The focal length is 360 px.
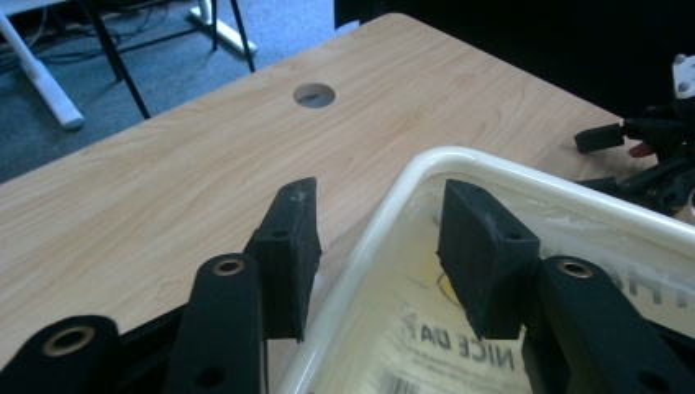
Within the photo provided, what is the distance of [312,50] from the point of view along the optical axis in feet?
1.599

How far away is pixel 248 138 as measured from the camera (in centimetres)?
37.3

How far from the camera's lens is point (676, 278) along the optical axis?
152 millimetres

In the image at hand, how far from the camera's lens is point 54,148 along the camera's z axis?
3.973ft

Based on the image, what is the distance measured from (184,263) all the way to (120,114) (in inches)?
52.35

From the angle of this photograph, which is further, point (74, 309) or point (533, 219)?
point (74, 309)

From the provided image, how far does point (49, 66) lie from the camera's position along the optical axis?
1493 mm

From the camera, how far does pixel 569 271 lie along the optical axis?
0.070m

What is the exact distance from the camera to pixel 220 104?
0.405 m

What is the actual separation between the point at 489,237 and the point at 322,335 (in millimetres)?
48

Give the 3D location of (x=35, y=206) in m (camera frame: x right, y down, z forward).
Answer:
(-0.272, 0.007, 0.307)

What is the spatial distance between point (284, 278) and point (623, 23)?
1.311m

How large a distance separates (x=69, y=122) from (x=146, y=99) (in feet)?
0.876

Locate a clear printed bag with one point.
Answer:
(426, 345)

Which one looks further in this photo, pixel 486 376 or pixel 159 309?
pixel 159 309

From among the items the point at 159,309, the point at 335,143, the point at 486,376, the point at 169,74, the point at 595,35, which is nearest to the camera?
the point at 486,376

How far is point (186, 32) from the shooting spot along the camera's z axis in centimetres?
161.9

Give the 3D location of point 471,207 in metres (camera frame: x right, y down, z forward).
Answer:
(0.031, 0.003, 0.090)
